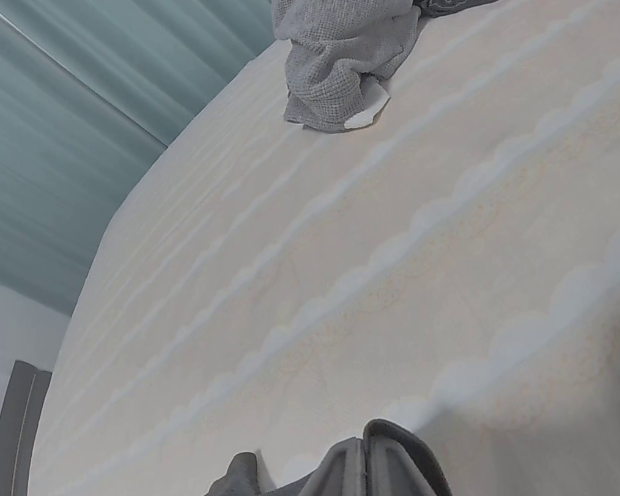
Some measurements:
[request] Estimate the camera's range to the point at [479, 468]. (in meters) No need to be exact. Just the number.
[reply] 0.08
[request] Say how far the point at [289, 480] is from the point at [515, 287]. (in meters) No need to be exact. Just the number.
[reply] 0.13
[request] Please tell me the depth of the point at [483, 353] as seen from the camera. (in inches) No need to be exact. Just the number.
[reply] 4
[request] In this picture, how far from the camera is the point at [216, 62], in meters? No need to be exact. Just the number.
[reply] 1.27
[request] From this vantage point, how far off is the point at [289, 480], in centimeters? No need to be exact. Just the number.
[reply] 13
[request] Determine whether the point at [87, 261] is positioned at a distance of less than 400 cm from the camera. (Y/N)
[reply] Y.
